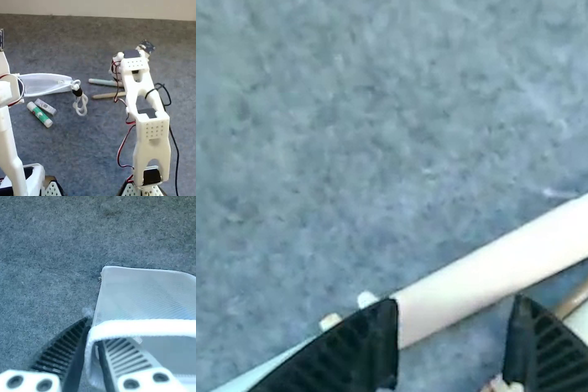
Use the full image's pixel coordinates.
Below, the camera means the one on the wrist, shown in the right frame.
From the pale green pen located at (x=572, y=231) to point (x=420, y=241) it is 0.04 m.
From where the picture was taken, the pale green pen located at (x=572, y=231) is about 0.11 m away.
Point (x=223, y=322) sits 0.15 m from the camera.
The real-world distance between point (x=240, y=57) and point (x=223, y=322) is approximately 0.07 m.
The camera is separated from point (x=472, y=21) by 0.12 m.
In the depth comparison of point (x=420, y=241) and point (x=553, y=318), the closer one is point (x=553, y=318).
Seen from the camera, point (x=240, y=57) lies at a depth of 0.13 m.
